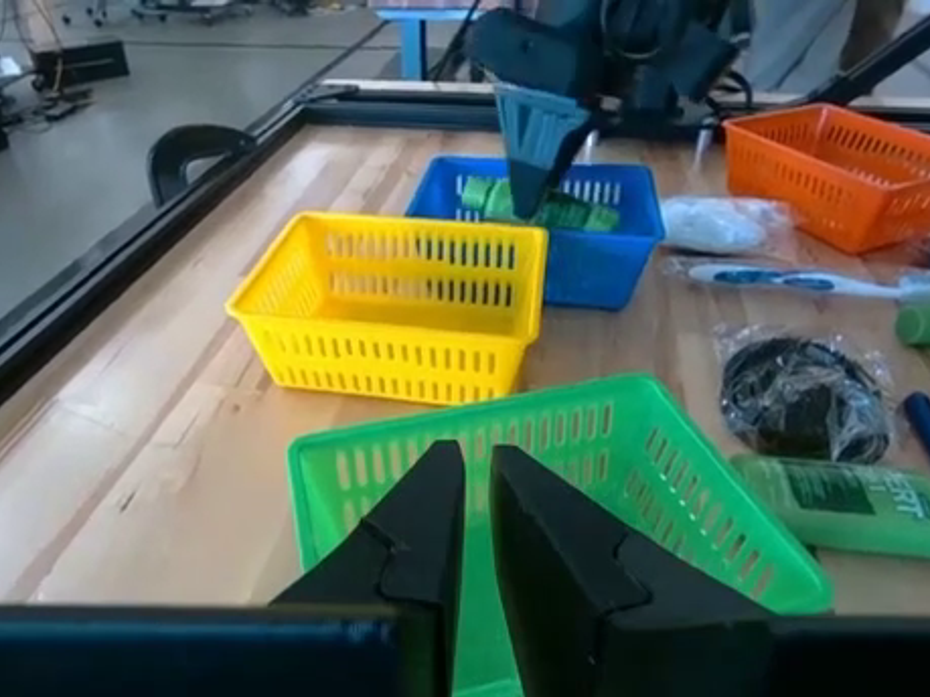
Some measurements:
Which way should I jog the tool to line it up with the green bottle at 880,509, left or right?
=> right
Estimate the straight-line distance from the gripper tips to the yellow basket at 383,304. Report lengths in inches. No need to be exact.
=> 13
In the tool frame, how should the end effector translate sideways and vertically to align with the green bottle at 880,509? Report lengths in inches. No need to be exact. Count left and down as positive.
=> (-7, 3)
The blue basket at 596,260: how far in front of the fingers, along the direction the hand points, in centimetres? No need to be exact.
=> 30
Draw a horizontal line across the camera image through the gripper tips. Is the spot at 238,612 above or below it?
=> below
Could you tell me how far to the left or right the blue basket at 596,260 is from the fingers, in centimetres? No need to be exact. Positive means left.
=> -10
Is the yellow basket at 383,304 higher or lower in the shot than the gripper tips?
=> higher
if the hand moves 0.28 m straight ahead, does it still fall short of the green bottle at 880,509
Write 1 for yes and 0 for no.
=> 0
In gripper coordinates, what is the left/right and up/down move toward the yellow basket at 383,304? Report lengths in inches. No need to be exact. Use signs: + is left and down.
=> (1, 2)
